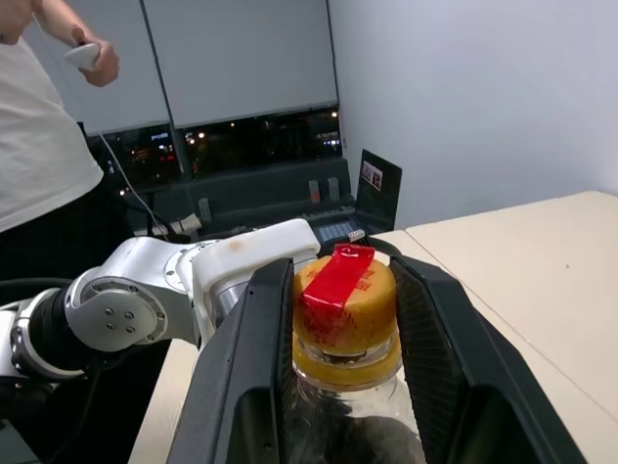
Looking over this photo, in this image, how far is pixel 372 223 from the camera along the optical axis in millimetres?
1093

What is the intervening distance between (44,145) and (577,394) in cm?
88.9

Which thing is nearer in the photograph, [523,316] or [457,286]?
[457,286]

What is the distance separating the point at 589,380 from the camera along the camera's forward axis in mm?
334

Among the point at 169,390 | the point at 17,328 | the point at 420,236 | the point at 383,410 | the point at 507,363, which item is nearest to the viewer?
the point at 507,363

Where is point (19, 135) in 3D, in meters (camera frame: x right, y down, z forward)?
(-0.523, -0.174, 0.676)

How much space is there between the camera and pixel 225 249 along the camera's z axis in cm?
13.4

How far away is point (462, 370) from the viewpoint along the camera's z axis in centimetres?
6.1

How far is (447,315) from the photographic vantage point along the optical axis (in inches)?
2.69

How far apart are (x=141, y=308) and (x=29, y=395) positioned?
0.386 ft

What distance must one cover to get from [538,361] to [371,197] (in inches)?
29.65

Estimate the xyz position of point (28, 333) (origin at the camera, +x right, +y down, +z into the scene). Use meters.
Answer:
(-0.187, 0.068, 0.250)

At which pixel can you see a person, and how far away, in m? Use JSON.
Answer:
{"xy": [35, 145], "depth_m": 0.703}

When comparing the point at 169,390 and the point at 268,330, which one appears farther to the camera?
the point at 169,390

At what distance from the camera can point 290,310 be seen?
8.0 cm

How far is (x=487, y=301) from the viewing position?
0.47 metres

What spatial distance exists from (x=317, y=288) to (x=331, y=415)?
3.9cm

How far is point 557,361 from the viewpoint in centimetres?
36.0
